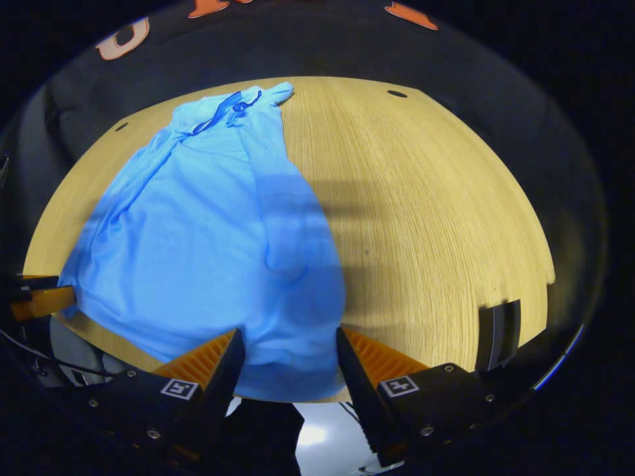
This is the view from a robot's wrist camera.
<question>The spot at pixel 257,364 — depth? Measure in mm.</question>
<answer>119 mm</answer>
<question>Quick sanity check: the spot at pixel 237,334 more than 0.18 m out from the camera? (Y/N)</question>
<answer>N</answer>
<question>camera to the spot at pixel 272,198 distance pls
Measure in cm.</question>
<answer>18.1 cm</answer>
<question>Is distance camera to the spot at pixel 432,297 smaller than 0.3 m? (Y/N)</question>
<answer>Y</answer>
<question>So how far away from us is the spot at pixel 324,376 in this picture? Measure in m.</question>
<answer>0.118 m</answer>
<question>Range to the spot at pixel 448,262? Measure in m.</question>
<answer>0.167 m</answer>
